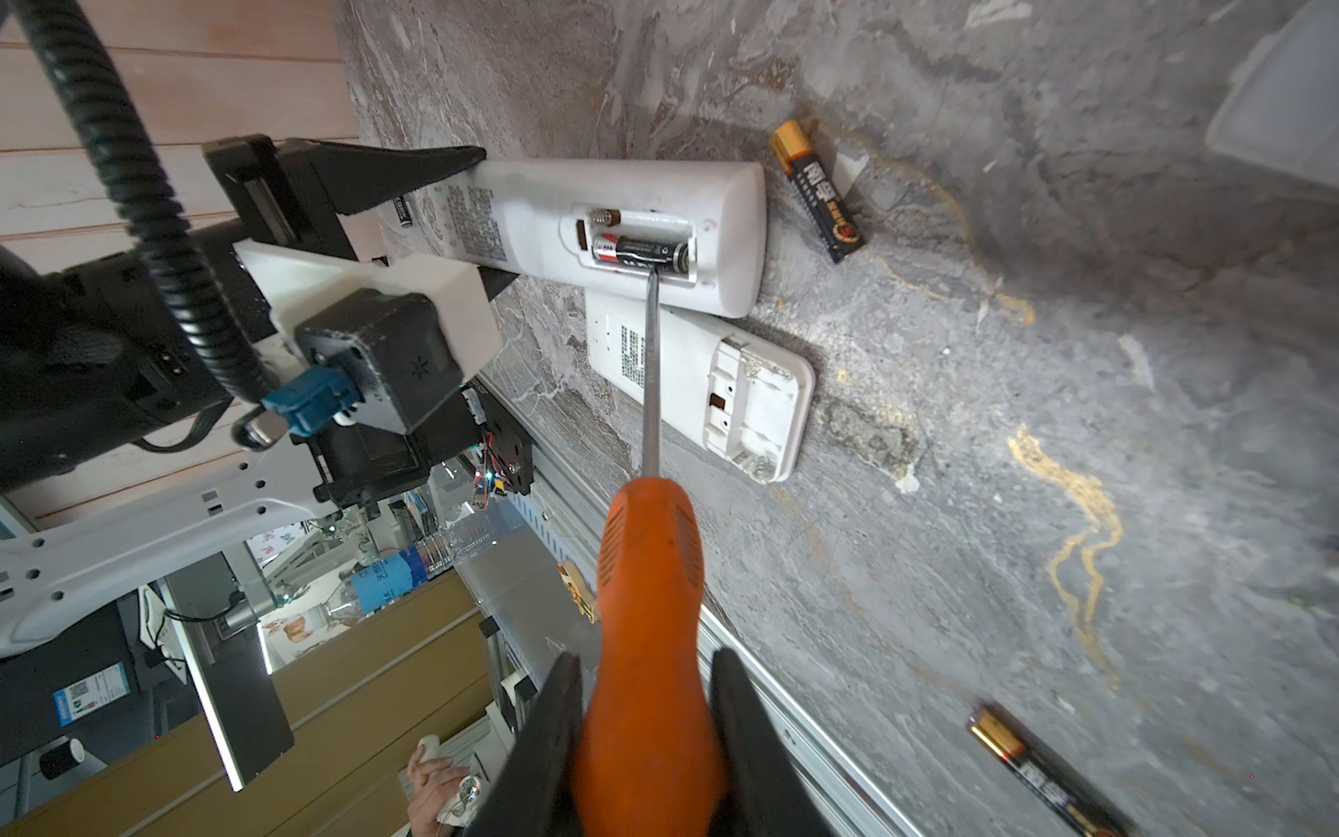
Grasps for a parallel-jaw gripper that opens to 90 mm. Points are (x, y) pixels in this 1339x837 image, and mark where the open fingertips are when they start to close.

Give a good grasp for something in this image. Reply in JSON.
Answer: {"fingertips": [[778, 98], [865, 288]]}

